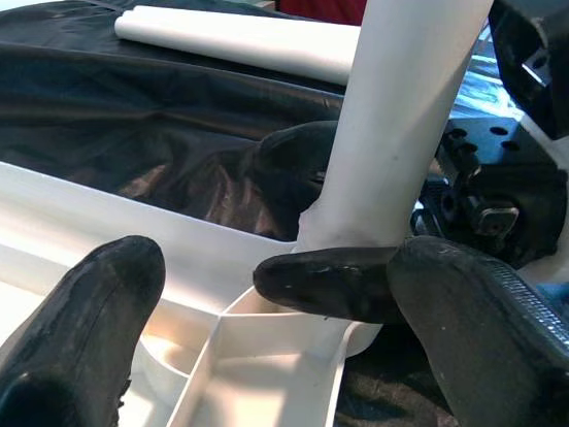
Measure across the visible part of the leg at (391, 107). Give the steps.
Actual size ≈ 3.3 cm
Edges: (346, 94), (445, 123)
Apparent size = √((445 - 346)² + (123 - 94)²) = 103 px
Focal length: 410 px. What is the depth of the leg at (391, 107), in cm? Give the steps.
Distance from the camera = focal length × actual size / apparent size = 410 × 3.3 / 103 = 13.1 cm
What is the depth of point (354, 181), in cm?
14.6
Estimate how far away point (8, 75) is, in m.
0.310
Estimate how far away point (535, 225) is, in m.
0.131
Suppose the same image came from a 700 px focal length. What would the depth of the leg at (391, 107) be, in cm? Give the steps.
Distance from the camera = focal length × actual size / apparent size = 700 × 3.3 / 103 = 22.4 cm
